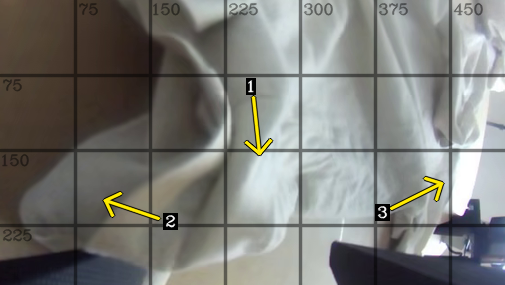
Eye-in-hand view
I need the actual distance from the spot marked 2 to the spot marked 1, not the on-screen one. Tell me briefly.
Straight line: 4.1 centimetres.
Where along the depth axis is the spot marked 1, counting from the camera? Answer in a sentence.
Its depth is about 7.8 centimetres.
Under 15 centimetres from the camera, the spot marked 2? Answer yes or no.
Yes
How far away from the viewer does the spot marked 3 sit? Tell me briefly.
About 37.0 centimetres from the camera.
